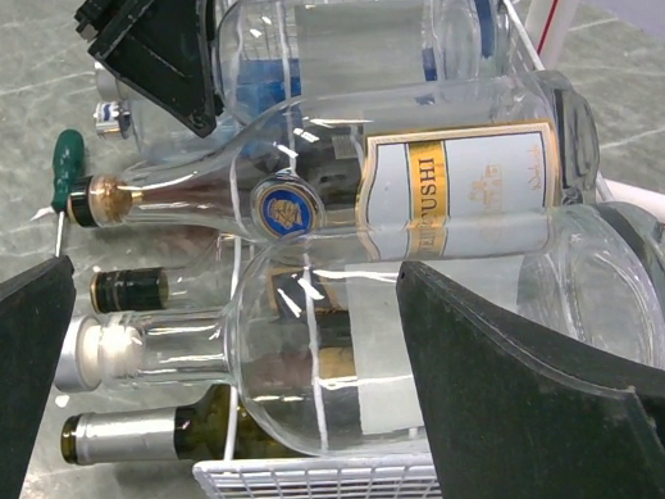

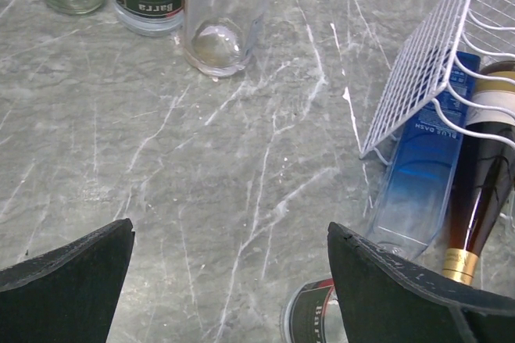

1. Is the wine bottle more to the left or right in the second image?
right
